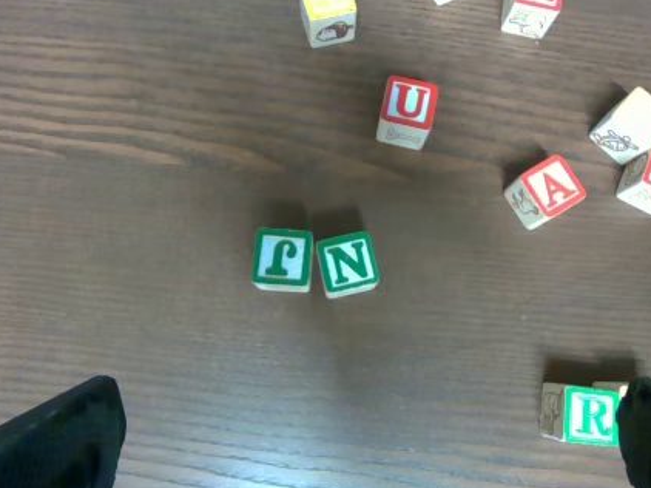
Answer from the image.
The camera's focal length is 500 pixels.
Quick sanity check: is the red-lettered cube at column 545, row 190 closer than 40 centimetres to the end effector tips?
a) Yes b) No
a) Yes
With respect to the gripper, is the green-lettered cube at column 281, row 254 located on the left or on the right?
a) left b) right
a) left
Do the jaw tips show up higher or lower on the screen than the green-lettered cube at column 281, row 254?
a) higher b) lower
b) lower
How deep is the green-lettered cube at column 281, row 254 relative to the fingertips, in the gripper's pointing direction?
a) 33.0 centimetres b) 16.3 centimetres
b) 16.3 centimetres
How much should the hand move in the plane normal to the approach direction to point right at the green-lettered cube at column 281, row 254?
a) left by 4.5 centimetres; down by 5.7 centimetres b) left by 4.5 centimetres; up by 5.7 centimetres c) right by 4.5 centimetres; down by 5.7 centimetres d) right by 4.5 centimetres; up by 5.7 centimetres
a) left by 4.5 centimetres; down by 5.7 centimetres
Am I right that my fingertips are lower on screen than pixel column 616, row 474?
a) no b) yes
a) no
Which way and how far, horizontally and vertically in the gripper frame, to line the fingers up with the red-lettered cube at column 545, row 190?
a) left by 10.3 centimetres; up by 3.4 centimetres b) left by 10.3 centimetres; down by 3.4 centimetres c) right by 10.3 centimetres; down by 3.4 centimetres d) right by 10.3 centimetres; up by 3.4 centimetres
c) right by 10.3 centimetres; down by 3.4 centimetres
